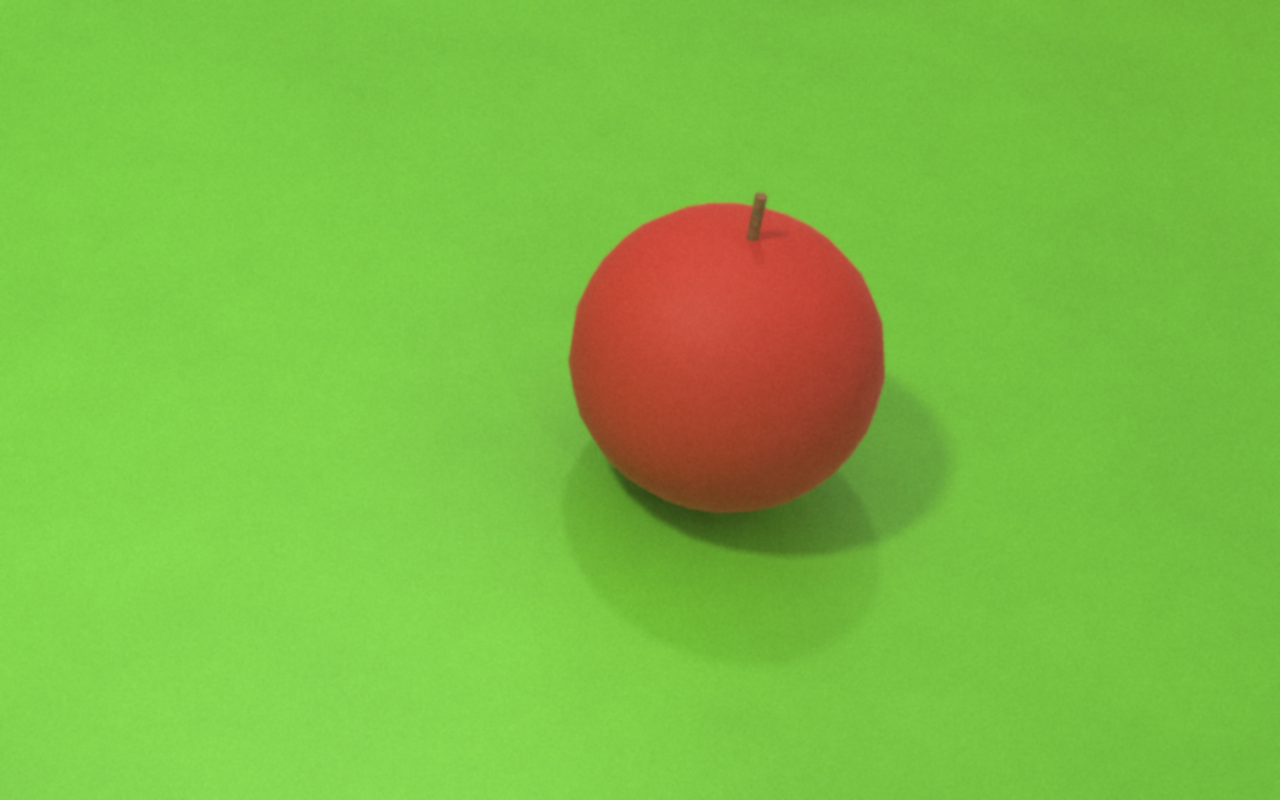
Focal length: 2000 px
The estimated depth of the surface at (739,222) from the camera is 41 cm.
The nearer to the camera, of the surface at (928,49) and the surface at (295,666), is the surface at (295,666).
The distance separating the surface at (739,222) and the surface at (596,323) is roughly 4 cm.
